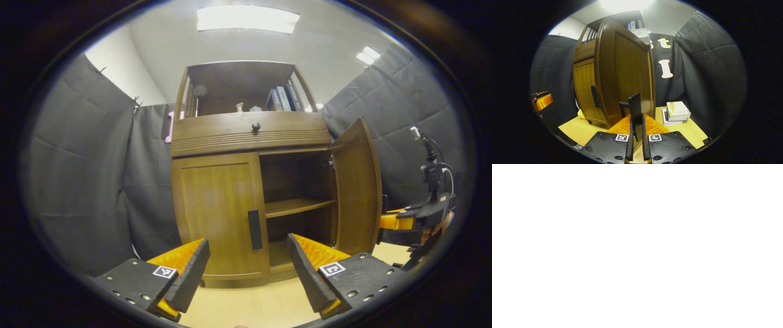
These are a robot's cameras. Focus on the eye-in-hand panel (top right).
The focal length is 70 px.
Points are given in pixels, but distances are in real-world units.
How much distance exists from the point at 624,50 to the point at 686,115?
61.1cm

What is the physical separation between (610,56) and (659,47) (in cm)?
122.0

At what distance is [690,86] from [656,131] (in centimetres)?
101.1

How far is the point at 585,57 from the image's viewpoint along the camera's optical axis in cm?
35.4

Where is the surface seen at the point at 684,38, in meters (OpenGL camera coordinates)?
(0.707, 0.785, -0.736)

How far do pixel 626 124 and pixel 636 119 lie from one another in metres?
0.023

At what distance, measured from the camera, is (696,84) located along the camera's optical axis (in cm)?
70.7

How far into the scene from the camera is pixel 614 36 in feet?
0.405

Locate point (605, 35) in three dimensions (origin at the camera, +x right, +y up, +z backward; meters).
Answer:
(-0.061, 0.104, -0.098)

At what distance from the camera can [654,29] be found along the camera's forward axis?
3.619 feet

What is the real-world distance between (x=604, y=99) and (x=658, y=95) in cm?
107.5

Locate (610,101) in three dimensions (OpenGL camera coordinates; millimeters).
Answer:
(-50, -37, -124)

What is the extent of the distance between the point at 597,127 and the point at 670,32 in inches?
81.64

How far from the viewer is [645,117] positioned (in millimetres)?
121

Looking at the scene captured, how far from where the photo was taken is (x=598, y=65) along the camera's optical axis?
10.1 cm

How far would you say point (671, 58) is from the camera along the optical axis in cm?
106.2

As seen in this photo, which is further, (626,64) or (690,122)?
(690,122)

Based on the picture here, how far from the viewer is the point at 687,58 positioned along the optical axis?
0.818 m

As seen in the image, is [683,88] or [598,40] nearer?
[598,40]

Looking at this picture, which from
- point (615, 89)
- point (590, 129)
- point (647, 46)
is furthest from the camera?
point (590, 129)

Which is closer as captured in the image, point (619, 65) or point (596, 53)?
point (596, 53)

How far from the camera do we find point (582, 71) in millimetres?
375

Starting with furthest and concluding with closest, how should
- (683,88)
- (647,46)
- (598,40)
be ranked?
(683,88) → (647,46) → (598,40)
